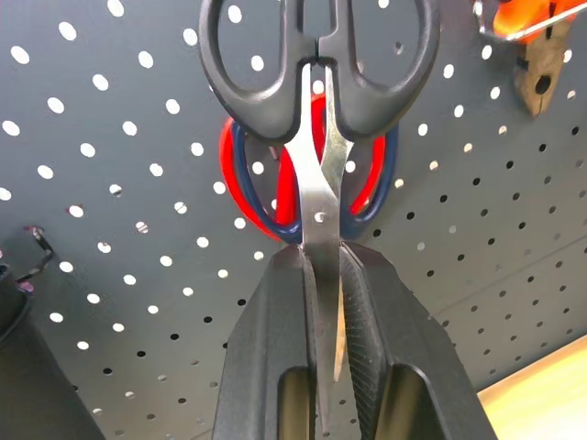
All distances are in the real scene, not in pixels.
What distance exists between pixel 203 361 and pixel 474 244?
0.196 meters

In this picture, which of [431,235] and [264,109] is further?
[431,235]

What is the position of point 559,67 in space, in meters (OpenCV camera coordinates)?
(0.143, -0.085, 0.191)

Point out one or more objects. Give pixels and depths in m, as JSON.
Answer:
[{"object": "small black-looped scissors", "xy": [316, 183], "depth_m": 0.098}]

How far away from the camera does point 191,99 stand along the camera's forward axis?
174mm

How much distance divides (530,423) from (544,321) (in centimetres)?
7.7

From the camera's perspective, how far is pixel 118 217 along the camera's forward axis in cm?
18.9

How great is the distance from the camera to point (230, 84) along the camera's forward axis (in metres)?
0.092

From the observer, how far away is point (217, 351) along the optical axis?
0.775 feet

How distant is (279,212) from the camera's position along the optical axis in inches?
7.19

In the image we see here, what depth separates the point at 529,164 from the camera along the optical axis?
22.3cm

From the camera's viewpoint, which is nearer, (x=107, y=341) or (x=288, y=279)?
(x=288, y=279)

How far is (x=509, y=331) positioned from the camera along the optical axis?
0.925 ft

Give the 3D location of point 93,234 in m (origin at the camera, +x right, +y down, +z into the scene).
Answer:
(-0.106, 0.005, 0.190)

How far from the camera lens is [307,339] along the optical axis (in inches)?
2.54

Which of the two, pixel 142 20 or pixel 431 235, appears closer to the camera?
pixel 142 20

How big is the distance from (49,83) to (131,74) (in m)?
0.036

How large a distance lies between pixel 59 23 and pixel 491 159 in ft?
0.766
